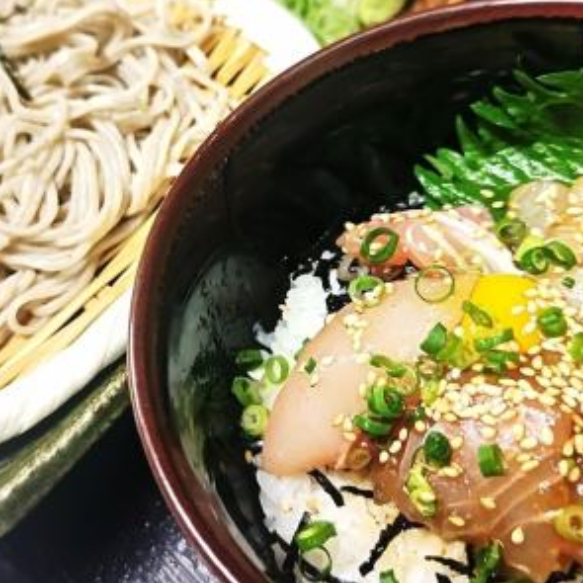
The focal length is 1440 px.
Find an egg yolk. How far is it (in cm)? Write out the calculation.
Pixel: (504, 307)
Opposite edges: (481, 277), (532, 346)
Size in the image = √((532 - 481)² + (346 - 277)²) = 86 px
Physical size ≈ 2.0 cm
Distance from the camera = focal length · physical size / size in the image = 1440 · 2.0 / 86 = 33.5 cm
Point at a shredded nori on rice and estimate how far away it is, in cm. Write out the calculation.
Pixel: (386, 542)
Opposite edges: (360, 574), (408, 518)
Size in the image = √((408 - 360)² + (574 - 518)²) = 74 px
Physical size ≈ 1.7 cm
Distance from the camera = focal length · physical size / size in the image = 1440 · 1.7 / 74 = 33.1 cm
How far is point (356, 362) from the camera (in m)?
0.340
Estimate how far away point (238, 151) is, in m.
0.356
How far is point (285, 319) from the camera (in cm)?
37.9
